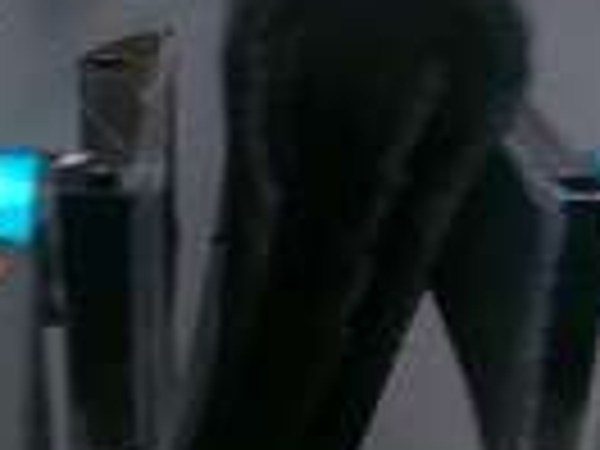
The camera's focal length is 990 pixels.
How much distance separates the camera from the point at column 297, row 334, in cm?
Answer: about 8.5cm
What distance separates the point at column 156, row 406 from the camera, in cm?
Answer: about 8.6cm
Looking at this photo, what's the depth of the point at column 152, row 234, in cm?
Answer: about 7.9cm
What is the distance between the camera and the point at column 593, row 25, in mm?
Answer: about 196mm
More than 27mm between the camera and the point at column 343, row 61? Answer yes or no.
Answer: yes
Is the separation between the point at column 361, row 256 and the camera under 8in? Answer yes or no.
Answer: yes
